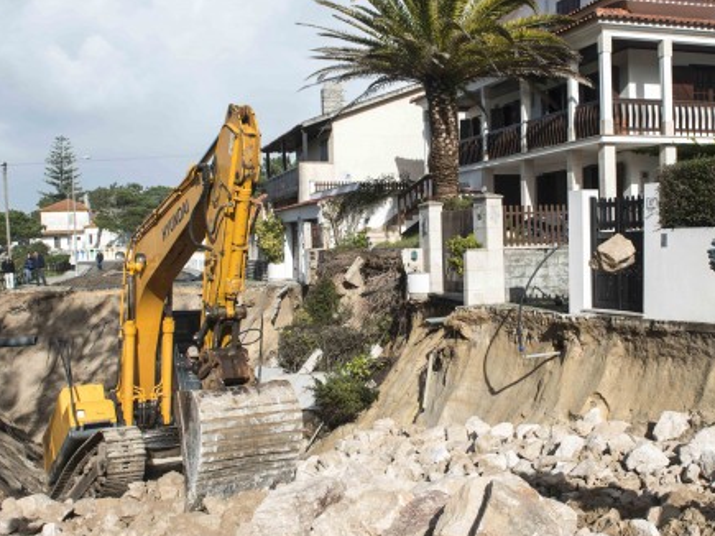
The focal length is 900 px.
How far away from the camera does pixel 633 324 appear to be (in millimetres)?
11788

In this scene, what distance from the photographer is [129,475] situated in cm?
953

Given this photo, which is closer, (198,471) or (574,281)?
(198,471)

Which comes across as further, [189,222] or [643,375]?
[643,375]

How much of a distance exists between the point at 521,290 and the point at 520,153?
9.21 meters

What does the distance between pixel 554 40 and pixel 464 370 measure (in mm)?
8730

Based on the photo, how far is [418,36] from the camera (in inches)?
770

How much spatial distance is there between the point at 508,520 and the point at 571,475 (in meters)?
3.79

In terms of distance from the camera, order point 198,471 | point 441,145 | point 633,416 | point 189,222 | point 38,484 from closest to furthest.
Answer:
point 198,471, point 189,222, point 633,416, point 38,484, point 441,145

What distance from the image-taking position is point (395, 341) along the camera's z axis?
1793cm

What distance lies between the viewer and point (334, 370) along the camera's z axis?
17.2m

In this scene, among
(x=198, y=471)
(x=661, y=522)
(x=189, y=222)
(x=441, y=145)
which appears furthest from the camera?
(x=441, y=145)

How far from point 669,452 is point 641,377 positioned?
2.38 meters

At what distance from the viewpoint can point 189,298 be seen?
922 inches

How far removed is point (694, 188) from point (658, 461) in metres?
4.22

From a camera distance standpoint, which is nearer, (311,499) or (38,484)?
(311,499)

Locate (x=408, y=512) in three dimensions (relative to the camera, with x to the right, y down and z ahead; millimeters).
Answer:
(361, 1694, 6313)

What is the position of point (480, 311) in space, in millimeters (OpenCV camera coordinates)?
(2045, 722, 14832)

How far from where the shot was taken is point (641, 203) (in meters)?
12.4

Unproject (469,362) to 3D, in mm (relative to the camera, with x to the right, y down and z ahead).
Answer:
(1817, 1532, 14552)

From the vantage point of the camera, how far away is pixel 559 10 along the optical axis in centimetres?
2562

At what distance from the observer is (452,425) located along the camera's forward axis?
13.7m

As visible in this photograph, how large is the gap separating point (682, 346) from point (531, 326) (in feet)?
9.84
